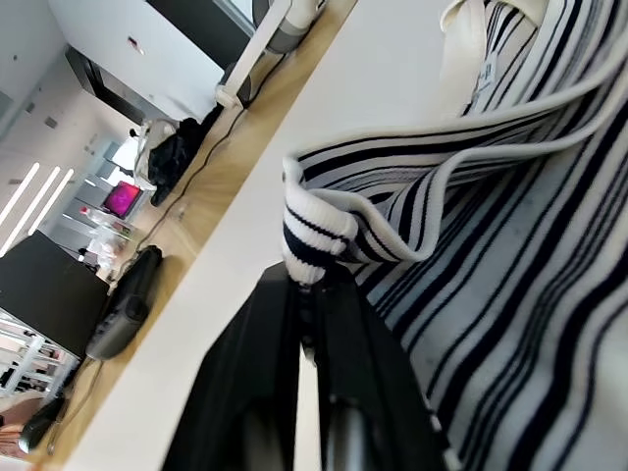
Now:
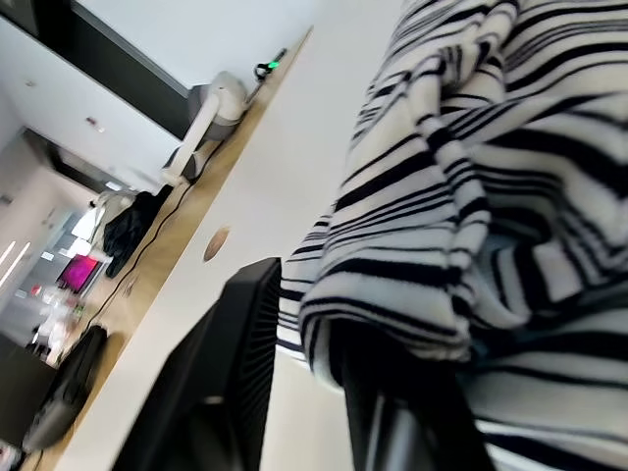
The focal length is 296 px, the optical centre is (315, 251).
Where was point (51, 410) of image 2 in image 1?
[115, 322]
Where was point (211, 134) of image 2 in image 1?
[274, 45]
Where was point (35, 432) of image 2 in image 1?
[99, 341]
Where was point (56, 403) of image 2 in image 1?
[120, 316]
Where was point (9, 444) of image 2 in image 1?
[66, 350]
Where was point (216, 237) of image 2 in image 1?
hidden
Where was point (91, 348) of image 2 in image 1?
[149, 268]
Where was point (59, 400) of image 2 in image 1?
[122, 314]
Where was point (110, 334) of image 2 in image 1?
[166, 256]
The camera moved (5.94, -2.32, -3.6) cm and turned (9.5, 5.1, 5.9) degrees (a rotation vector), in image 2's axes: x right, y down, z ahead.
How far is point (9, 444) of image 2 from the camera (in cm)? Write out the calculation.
Same point in image 1: (66, 350)
Lens distortion: too large to triangulate
Estimated depth ≈ 52.9 cm
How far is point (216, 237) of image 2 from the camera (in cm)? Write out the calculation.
Same point in image 1: hidden, so can't triangulate
Estimated depth ≈ 33.8 cm
